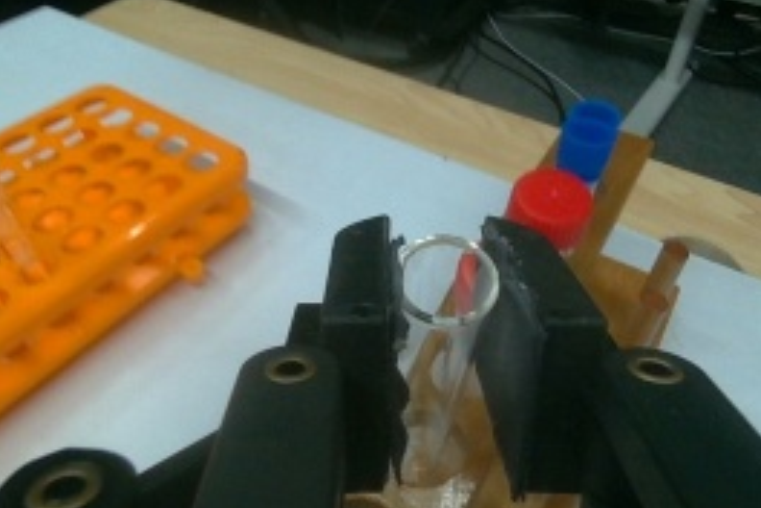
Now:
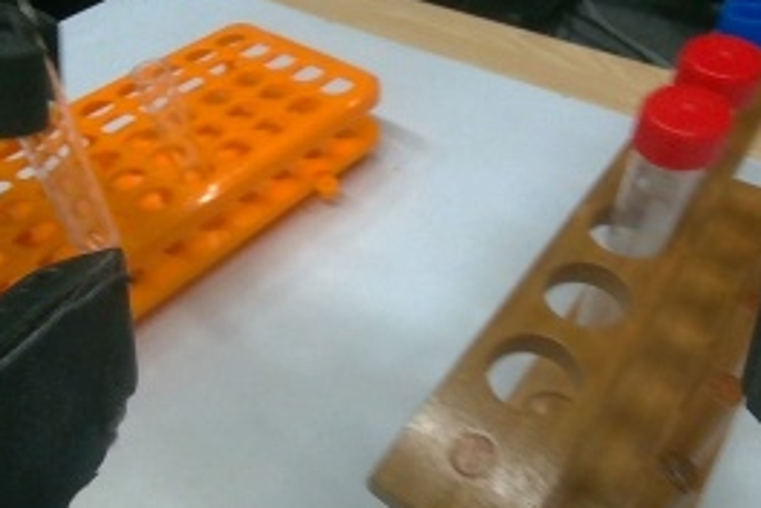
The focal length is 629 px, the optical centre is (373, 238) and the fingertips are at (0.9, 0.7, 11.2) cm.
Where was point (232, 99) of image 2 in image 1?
[90, 173]
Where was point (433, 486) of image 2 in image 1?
out of view
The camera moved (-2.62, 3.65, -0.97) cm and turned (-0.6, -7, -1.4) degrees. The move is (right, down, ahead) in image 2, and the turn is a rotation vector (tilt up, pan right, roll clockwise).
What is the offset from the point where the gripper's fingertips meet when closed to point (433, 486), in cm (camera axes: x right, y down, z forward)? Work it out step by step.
Match in image 1: out of view, so can't triangulate
Depth ~ 13.5 cm
Right of the camera = (x - centre x) * depth / focal length = (433 - 373) * 13.5 / 629 = 1.3 cm
Down from the camera = (y - centre y) * depth / focal length = (486 - 238) * 13.5 / 629 = 5.3 cm
From the fingertips = (right, down, depth) - fingertips = (1.3, 5.3, 13.5) - (0.9, 0.7, 11.2) = (0.4, 4.6, 2.3) cm
Would closing now pinch that exact spot? no
